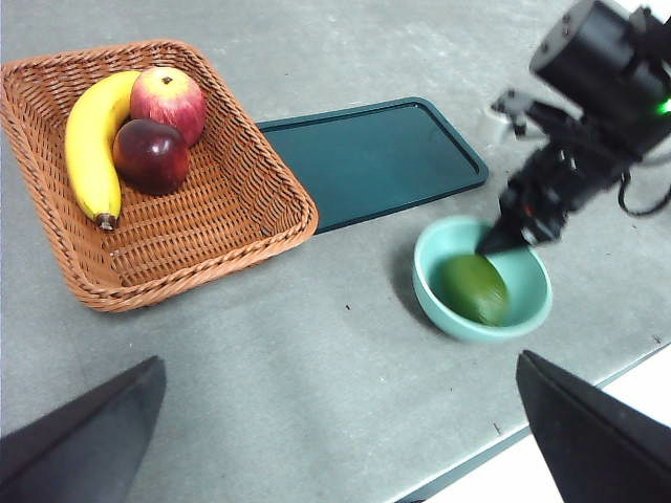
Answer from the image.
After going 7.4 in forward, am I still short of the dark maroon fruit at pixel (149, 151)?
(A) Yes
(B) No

A

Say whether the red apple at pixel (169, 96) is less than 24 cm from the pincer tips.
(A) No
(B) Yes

A

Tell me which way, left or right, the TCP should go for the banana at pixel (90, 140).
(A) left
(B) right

A

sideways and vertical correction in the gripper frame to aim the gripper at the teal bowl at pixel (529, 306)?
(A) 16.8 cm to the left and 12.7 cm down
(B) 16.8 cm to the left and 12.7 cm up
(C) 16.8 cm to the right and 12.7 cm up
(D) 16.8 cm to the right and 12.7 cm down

D

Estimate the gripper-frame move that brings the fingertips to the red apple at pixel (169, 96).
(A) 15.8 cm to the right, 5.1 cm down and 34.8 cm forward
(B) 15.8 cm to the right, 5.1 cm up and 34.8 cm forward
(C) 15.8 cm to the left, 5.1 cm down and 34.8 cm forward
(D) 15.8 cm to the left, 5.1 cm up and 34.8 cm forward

D

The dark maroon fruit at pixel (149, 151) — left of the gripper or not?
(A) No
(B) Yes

B

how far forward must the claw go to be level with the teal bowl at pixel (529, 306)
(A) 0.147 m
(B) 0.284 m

B

